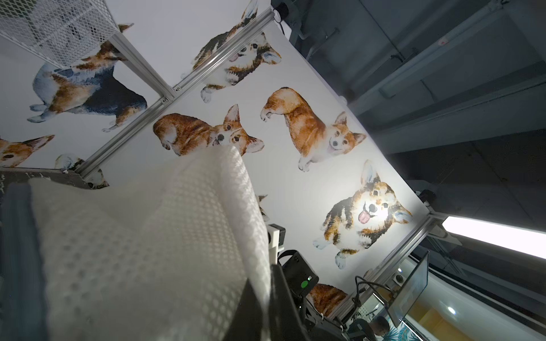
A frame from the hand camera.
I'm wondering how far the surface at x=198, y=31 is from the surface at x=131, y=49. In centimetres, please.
approx. 23.9 cm
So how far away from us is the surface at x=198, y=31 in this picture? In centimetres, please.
approx. 61.9 cm
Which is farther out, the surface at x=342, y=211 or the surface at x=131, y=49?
the surface at x=342, y=211
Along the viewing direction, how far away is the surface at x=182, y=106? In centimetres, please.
approx. 75.6 cm
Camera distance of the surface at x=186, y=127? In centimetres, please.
approx. 75.3 cm
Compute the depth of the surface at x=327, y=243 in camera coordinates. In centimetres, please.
approx. 76.8 cm
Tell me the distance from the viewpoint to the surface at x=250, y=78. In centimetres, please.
approx. 78.6 cm
